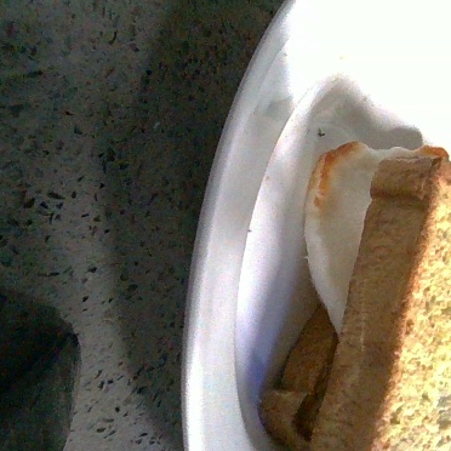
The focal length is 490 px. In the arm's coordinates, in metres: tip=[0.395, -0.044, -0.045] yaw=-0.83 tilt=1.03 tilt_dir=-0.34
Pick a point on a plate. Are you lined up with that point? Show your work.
Plate: pixel (232, 257)
Going straight down, the gripper lands at: (154, 330)
Error right in the image ≈ -0.009 m, ignoring height (the point only appears right of the landing spot because of the viewpoint)
Error up in the image ≈ 0.022 m
Image right, in the arm's axes = (cos(yaw), sin(yaw)) = (cos(-0.83), sin(-0.83)) = (0.675, -0.738)
Image up, in the arm's axes = (-sin(yaw), cos(yaw)) = (0.738, 0.675)
Move = error right × image right + error up × image up = -0.009 × (0.675, -0.738) + 0.022 × (0.738, 0.675) = (0.010, 0.021) m
Target = tip + move = (0.395, -0.044) + (0.010, 0.021) = (0.405, -0.023) m
Length of the move = √(0.010² + 0.021²) = 0.023 m
Lined up (within 0.02 m)? 0.023 ≥ 0.02, so no
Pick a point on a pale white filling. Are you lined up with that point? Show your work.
Pale white filling: pixel (340, 222)
Going straight down, the gripper lands at: (154, 330)
Error right in the image ≈ 0.058 m
Error up in the image ≈ 0.026 m
Image right, in the arm's axes = (cos(yaw), sin(yaw)) = (cos(-0.83), sin(-0.83)) = (0.675, -0.738)
Image up, in the arm's axes = (-sin(yaw), cos(yaw)) = (0.738, 0.675)
Move = error right × image right + error up × image up = 0.058 × (0.675, -0.738) + 0.026 × (0.738, 0.675) = (0.058, -0.025) m
Target = tip + move = (0.395, -0.044) + (0.058, -0.025) = (0.453, -0.069) m
Length of the move = √(0.058² + (-0.025)²) = 0.063 m
Lined up (within 0.02 m)? 0.063 ≥ 0.02, so no
